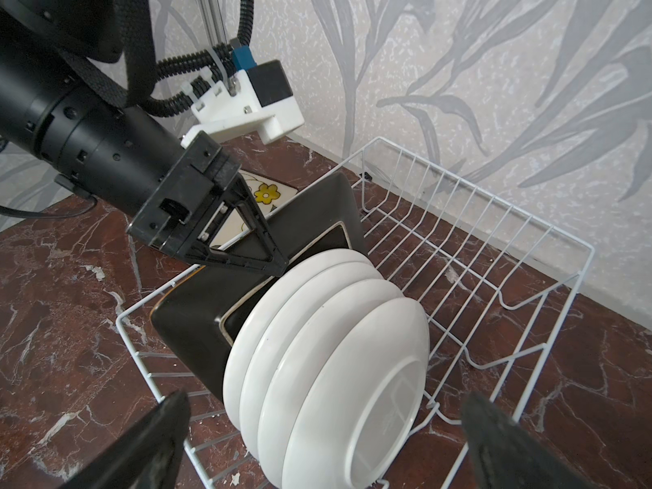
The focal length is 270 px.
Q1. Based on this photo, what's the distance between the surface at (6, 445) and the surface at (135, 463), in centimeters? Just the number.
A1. 43.5

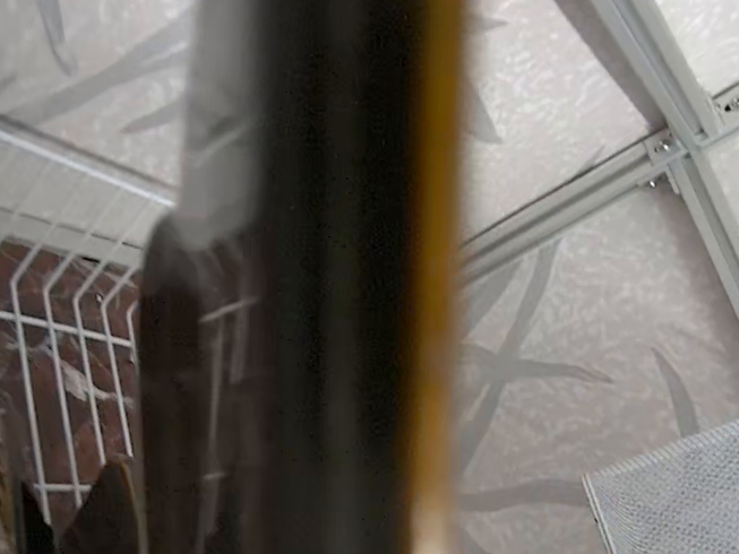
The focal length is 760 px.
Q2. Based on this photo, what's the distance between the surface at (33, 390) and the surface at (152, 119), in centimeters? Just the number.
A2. 20.2

